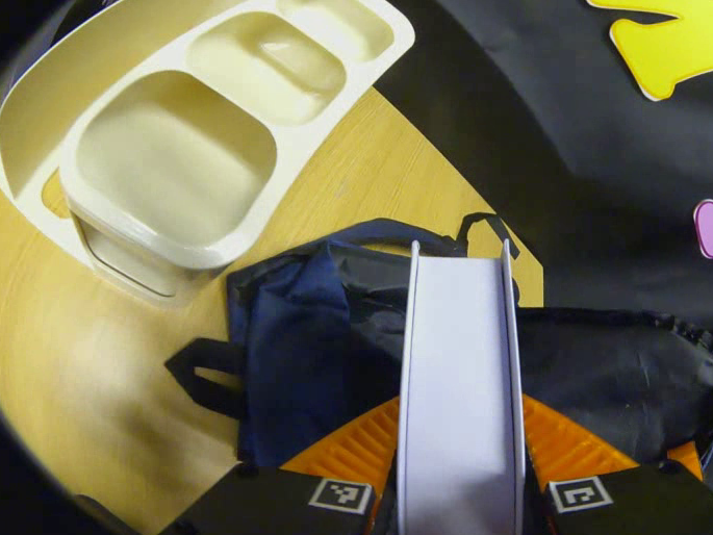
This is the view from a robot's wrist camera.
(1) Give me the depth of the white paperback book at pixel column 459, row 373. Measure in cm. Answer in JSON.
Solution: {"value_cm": 10.2}
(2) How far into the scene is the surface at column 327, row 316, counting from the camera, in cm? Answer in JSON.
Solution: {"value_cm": 27.5}
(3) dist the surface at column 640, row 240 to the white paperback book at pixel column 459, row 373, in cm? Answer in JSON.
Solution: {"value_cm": 59.2}
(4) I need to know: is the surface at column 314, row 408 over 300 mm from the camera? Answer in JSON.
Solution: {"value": false}
